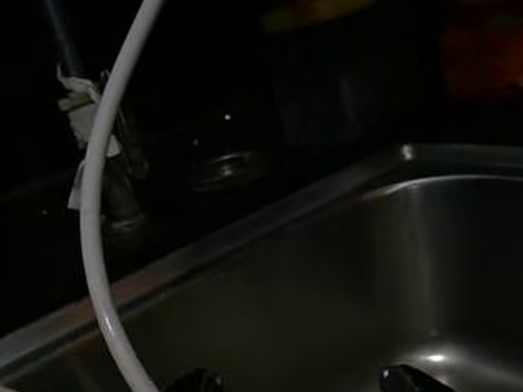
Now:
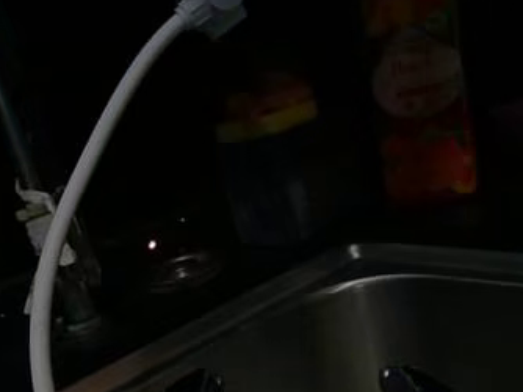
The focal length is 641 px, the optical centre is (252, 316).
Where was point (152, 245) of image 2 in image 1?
[196, 142]
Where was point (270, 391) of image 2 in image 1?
[316, 294]
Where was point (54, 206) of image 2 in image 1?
[97, 95]
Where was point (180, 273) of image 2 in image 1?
[226, 171]
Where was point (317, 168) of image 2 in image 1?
[371, 60]
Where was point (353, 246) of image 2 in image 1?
[406, 147]
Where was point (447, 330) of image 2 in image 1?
[504, 234]
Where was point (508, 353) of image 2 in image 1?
out of view
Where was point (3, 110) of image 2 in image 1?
out of view
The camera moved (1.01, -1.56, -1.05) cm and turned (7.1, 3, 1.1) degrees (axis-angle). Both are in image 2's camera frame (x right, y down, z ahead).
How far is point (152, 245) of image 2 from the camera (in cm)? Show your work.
In image 1: (196, 142)
Lens distortion: small
Without the rotation = (196, 142) rotated by (-7.1, -3, -1.1) degrees = (161, 226)
Parallax in y = 226 − 245 = -19 px
Pixels from centre = 226 − 316 = -90 px
Depth = (focal length × move down − pixels from centre × move ahead) / parallax = (641 × (-1.56) − (-90) × (-1.05)) / (-19) = (-999.96 − 94.5) / (-19) = -1094.46 / (-19) = 57.6 cm
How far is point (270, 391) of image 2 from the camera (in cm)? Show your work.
In image 1: (316, 294)
Lens distortion: small
Without the rotation = (316, 294) rotated by (-7.1, -3, -1.1) degrees = (283, 373)
Parallax in y = 373 − 391 = -18 px
Pixels from centre = 373 − 316 = 57 px
Depth = (focal length × move down − pixels from centre × move ahead) / parallax = (641 × (-1.56) − 57 × (-1.05)) / (-18) = (-999.96 − (-59.85)) / (-18) = -940.11 / (-18) = 52.2 cm
